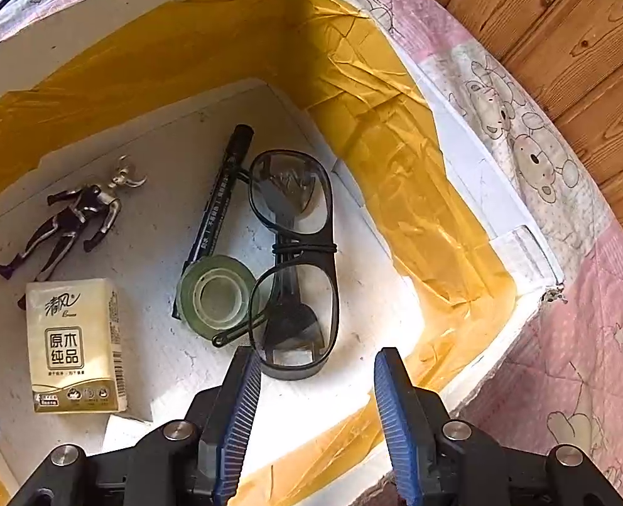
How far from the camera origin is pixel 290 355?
21.6 cm

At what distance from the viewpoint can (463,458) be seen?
0.066 metres

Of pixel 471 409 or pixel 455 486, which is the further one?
pixel 471 409

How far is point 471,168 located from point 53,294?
0.222 metres

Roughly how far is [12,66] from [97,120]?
7.6cm

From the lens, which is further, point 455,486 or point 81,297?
point 81,297

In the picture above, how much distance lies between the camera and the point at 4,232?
198 mm

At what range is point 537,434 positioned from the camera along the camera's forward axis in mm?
244

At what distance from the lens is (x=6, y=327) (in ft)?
0.604

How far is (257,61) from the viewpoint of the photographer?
0.803ft

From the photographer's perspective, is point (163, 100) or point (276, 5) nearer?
point (276, 5)

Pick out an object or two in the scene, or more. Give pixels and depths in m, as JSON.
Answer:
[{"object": "tissue pack", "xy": [74, 344], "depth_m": 0.173}, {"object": "black marker", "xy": [215, 208], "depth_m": 0.225}, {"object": "white foam box", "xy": [88, 26], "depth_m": 0.142}, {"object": "pink cartoon-print cloth", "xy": [598, 334], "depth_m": 0.287}, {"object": "tape roll", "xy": [215, 296], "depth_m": 0.208}]

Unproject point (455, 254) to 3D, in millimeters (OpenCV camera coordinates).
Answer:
(77, 1, 197)

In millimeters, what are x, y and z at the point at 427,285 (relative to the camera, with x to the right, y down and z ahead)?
(72, 20, 231)

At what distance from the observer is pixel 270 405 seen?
0.213 meters

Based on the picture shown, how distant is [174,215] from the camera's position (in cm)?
23.2

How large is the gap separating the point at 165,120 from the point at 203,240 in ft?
0.320

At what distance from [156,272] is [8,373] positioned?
12.1 cm
